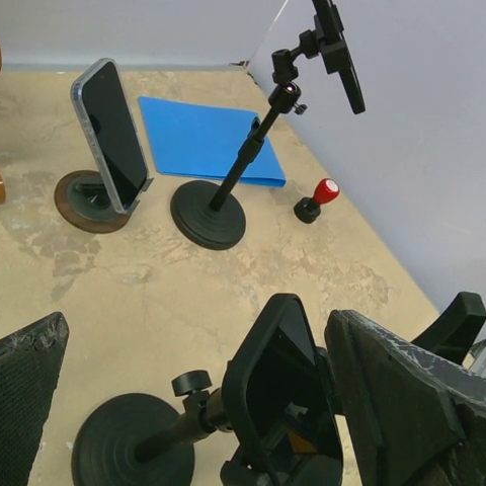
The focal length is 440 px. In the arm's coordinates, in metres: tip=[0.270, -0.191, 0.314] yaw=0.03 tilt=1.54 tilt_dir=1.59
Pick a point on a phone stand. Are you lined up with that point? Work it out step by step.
Phone stand: pixel (83, 203)
Spot straight below the gripper: below the image
Gap right in the image ≈ -0.042 m
Gap up in the image ≈ 0.294 m
Image right, in the arm's axes = (cos(yaw), sin(yaw)) = (cos(0.03), sin(0.03)) = (1.000, 0.030)
Image up, in the arm's axes = (-sin(yaw), cos(yaw)) = (-0.030, 1.000)
Move = gap right × image right + gap up × image up = -0.042 × (1.000, 0.030) + 0.294 × (-0.030, 1.000) = (-0.051, 0.293) m
Goal = tip + move = (0.270, -0.191) + (-0.051, 0.293) = (0.219, 0.102) m
Distance to move = √((-0.051)² + 0.293²) = 0.297 m
Lined up (within 0.02 m)? 0.297 ≥ 0.02, so no
